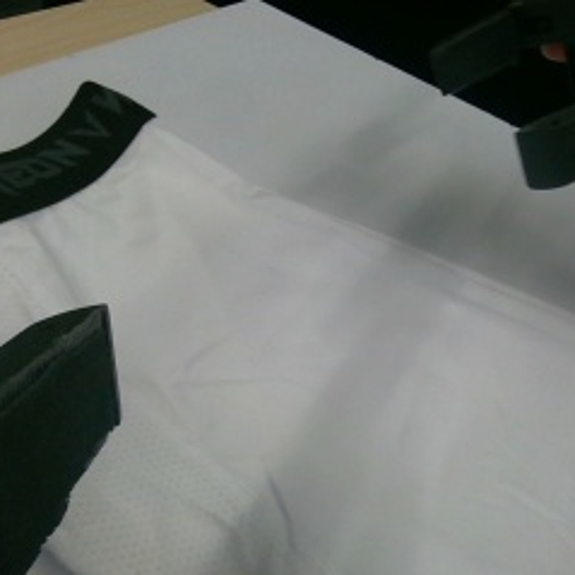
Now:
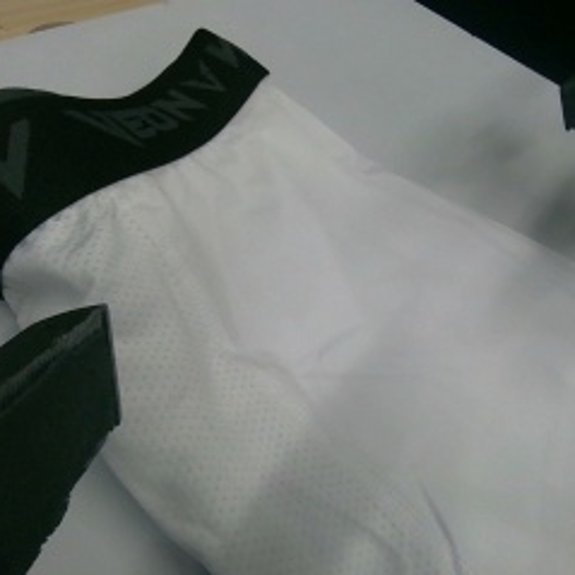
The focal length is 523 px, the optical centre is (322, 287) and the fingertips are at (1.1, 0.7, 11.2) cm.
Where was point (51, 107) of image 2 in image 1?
out of view
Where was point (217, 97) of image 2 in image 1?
[102, 142]
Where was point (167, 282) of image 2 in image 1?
[30, 313]
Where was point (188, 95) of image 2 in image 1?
[74, 142]
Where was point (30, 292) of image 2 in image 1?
out of view
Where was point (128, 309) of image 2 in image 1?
out of view
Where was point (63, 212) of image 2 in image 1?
out of view
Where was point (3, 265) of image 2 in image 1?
out of view
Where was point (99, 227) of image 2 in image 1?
out of view
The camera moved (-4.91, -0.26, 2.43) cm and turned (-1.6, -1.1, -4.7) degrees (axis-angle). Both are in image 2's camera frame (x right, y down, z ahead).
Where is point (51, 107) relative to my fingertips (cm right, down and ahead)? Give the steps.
Same point in image 1: out of view, so can't triangulate
Depth by eye ≈ 15.2 cm
Right of the camera = (x - centre x) × depth / focal length = (51 - 322) × 15.2 / 523 = -7.9 cm
Down from the camera = (y - centre y) × depth / focal length = (107 - 287) × 15.2 / 523 = -5.2 cm
Offset = (right, down, depth) - fingertips = (-7.9, -5.2, 15.2) - (1.1, 0.7, 11.2) = (-9.0, -5.9, 4.0) cm
Would closing now pinch that exact spot? no
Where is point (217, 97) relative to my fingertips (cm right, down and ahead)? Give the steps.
Same point in image 1: (102, 142)
Lens distortion: small
Corrected for the turn = (102, 142) rotated by (1.6, 1.1, 4.7) degrees = (125, 110)
Parallax in x = 125 - 217 = -92 px
Pixels from centre = 125 - 322 = -197 px
Depth = (focal length × move right - pixels from centre × move ahead) / parallax = (523 × (-4.91) - (-197) × 2.43) / (-92) = (-2567.93 - (-478.71)) / (-92) = -2089.22 / (-92) = 22.7 cm
Right of the camera = (x - centre x) × depth / focal length = (217 - 322) × 22.7 / 523 = -4.6 cm
Down from the camera = (y - centre y) × depth / focal length = (97 - 287) × 22.7 / 523 = -8.2 cm
Offset = (right, down, depth) - fingertips = (-4.6, -8.2, 22.7) - (1.1, 0.7, 11.2) = (-5.7, -8.9, 11.5) cm
Would closing now pinch that exact spot? no
